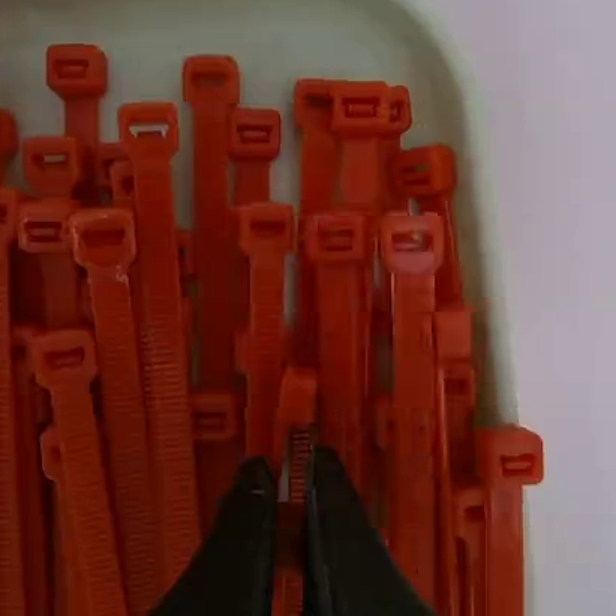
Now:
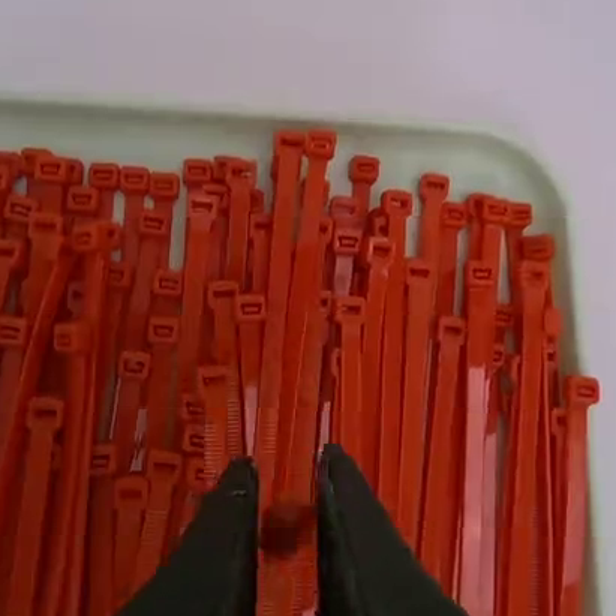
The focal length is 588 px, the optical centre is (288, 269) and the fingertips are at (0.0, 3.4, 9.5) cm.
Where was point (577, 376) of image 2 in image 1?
[502, 436]
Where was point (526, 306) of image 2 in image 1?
[397, 308]
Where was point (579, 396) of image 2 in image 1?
[506, 474]
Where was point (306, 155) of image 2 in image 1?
out of view
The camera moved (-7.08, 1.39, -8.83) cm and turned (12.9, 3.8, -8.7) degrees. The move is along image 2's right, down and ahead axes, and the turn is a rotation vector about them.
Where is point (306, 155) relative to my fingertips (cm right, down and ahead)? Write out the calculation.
Same point in image 1: out of view, so can't triangulate
Depth by eye: about 18.5 cm
Right of the camera = (x - centre x) * depth / focal length = (306 - 288) * 18.5 / 588 = 0.6 cm
Down from the camera = (y - centre y) * depth / focal length = (155 - 269) * 18.5 / 588 = -3.6 cm
From the fingertips = (right, down, depth) - fingertips = (0.6, -3.6, 18.5) - (0.0, 3.4, 9.5) = (0.6, -7.0, 9.0) cm
Would closing now pinch that exact spot? no
